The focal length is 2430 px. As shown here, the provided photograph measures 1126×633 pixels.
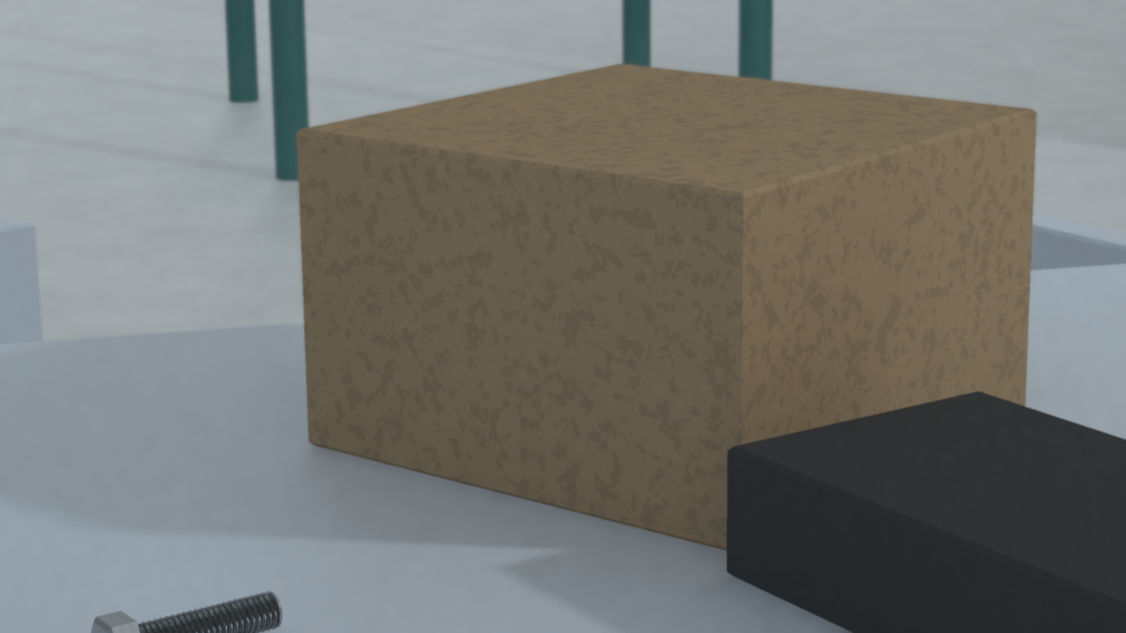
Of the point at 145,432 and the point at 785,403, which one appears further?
the point at 145,432

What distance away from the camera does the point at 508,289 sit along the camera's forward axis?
0.43 m

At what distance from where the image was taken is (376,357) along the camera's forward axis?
453 millimetres

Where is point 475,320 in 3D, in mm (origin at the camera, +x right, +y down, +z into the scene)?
(-16, 1, 435)

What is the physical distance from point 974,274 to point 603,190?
0.09m

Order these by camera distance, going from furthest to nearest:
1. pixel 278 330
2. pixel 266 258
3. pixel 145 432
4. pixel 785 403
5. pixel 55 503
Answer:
pixel 266 258 → pixel 278 330 → pixel 145 432 → pixel 55 503 → pixel 785 403

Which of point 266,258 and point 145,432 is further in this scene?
point 266,258

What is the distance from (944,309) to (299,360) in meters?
0.15

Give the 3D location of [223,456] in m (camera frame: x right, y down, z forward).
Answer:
(-0.065, 0.027, 0.464)

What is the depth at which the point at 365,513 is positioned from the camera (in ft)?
1.42

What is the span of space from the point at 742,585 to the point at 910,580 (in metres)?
0.04

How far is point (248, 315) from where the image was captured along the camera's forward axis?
1495 mm

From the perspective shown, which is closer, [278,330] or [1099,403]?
[1099,403]

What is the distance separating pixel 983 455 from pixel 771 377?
0.130 feet

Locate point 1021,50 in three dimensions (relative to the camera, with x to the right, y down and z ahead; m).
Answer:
(0.477, -0.277, 2.524)

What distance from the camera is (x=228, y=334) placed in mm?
552

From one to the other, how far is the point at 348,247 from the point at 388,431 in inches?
1.39

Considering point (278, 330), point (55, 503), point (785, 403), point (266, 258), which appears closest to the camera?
point (785, 403)

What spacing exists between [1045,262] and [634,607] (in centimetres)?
29.6

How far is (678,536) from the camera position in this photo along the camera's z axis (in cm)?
41.6

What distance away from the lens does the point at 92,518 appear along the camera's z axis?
43.0 centimetres

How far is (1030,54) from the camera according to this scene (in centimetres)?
249.4

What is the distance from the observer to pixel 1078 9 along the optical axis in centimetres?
283.4
